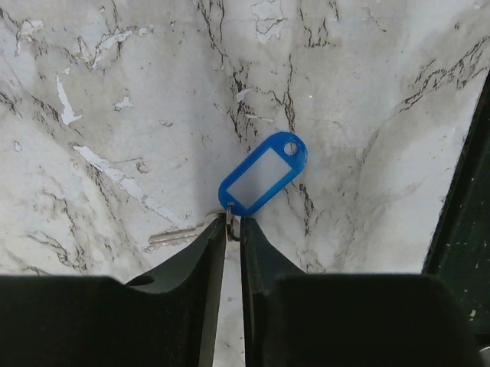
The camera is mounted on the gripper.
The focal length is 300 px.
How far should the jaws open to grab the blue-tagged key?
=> Looks like 0.023 m.
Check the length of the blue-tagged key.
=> Approximately 0.049 m.
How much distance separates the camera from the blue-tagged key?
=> I'd estimate 0.137 m.
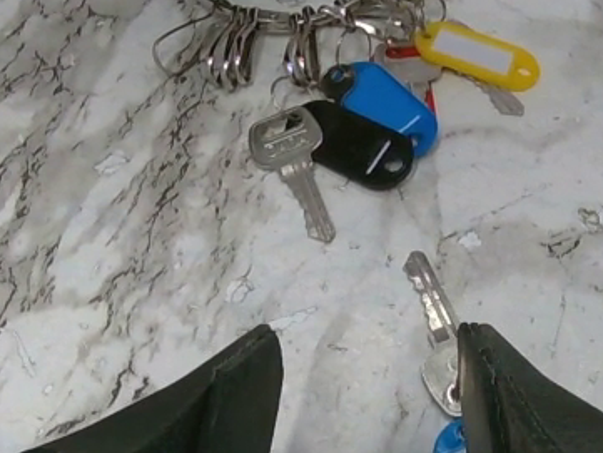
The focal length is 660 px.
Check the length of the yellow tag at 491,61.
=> Approximately 0.048 m.
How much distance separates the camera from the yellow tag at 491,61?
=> I'd estimate 0.242 m.
